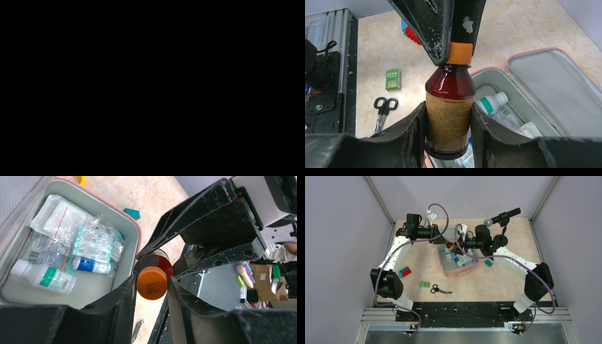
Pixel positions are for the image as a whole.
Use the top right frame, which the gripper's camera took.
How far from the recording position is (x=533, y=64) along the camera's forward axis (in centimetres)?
35.8

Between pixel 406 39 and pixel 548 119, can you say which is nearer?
pixel 548 119

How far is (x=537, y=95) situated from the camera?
298 mm

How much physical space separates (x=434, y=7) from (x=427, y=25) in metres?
0.013

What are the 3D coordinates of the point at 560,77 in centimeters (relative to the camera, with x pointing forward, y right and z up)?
(35.1, 24.9, 1.7)

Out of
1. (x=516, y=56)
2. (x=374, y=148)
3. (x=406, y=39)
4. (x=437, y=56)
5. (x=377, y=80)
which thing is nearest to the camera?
(x=374, y=148)

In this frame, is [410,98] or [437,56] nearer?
[437,56]

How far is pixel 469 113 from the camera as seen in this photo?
12.7cm

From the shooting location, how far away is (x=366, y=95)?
0.413 meters

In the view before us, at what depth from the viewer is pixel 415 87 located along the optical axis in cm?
41.4

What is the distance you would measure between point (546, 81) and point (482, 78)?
0.140 m

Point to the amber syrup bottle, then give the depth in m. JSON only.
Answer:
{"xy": [448, 108], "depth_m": 0.115}

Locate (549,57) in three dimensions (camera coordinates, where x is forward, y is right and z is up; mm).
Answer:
(384, 245, 70)

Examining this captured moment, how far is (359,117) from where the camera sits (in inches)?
15.20

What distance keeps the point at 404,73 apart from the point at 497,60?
271mm

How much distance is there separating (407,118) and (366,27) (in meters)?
0.551

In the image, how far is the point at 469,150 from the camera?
0.303 m

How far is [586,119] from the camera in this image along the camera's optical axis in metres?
0.292
